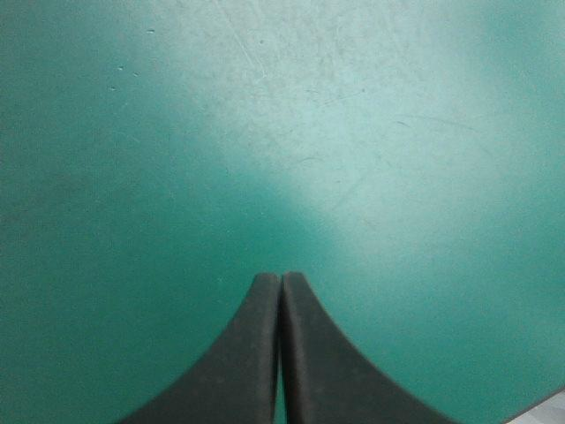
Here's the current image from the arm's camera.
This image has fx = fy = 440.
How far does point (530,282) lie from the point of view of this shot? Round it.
0.27 m

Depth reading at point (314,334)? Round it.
0.08 m

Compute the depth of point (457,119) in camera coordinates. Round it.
0.27 m

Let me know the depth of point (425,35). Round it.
0.27 m

